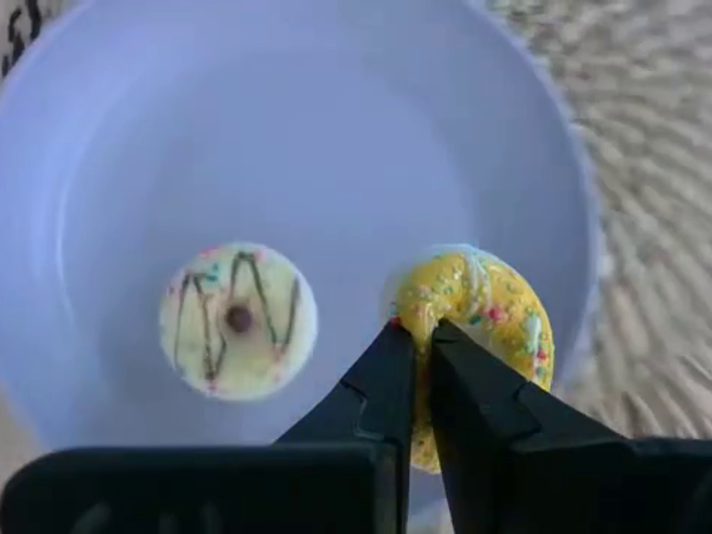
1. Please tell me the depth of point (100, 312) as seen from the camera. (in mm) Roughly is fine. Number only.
159
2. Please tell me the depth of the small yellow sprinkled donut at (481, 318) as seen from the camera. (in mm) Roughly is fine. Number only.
103
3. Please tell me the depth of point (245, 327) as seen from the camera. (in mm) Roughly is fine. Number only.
150
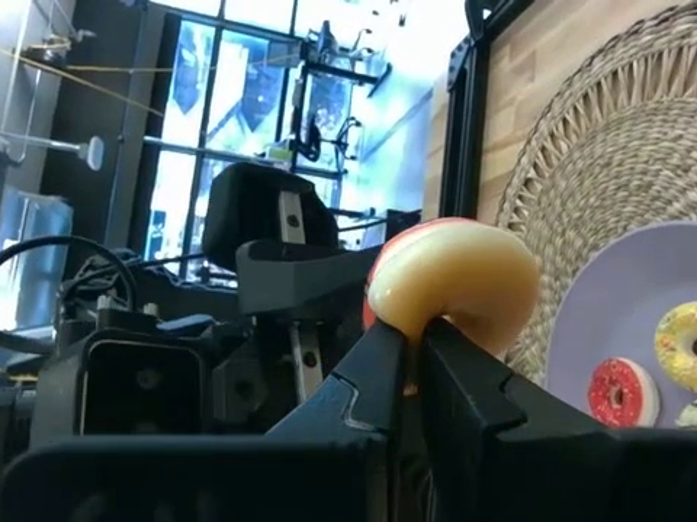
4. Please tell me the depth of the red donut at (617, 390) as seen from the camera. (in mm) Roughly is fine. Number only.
289
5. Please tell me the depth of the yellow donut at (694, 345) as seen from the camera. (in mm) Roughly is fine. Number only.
252
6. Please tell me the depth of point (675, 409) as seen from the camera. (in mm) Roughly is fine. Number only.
269
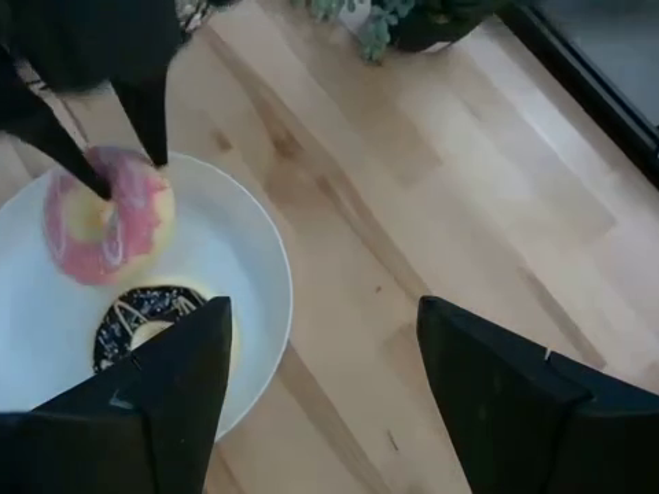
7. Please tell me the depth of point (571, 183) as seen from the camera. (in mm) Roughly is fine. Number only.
360
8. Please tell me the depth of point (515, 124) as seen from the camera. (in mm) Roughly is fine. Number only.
368
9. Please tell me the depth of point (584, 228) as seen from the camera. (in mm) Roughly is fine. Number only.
349
